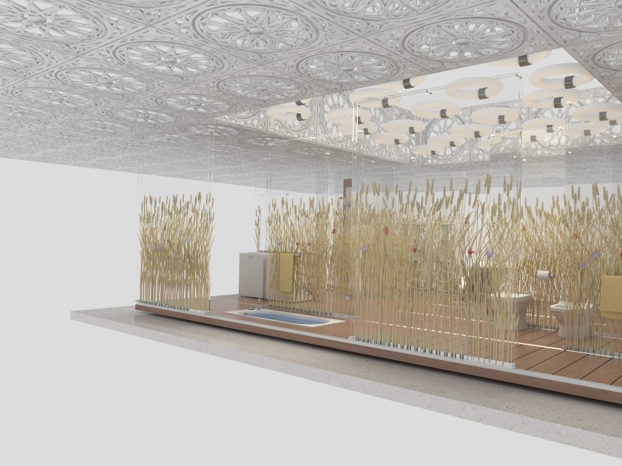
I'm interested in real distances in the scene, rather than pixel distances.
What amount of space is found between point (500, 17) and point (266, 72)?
2.38m

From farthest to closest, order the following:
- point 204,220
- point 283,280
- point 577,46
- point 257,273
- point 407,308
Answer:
point 257,273 > point 283,280 > point 204,220 > point 407,308 > point 577,46

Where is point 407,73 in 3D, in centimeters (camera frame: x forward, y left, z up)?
(542, -97, 161)

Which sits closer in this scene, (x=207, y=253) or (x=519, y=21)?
(x=519, y=21)

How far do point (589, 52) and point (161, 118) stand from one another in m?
5.56

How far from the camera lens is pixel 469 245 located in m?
4.98

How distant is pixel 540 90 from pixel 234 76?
4.01 m

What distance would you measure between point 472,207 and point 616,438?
2190 millimetres

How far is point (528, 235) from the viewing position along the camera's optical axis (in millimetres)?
7084

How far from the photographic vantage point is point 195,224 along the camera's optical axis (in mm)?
7689

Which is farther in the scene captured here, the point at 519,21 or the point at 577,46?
the point at 577,46

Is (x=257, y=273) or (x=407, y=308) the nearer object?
(x=407, y=308)

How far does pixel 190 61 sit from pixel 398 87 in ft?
8.83

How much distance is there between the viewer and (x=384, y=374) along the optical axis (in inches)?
200

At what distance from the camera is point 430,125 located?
5.27 metres

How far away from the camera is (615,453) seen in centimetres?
357

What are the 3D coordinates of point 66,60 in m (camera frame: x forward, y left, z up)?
(5.26, 2.39, 1.69)

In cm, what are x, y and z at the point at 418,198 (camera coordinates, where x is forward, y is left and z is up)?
(535, -106, 35)

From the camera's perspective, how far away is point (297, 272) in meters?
8.07

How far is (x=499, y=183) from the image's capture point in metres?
4.81

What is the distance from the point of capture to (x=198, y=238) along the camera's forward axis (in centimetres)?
764

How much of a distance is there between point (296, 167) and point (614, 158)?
4.29m

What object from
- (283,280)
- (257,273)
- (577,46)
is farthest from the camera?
(257,273)
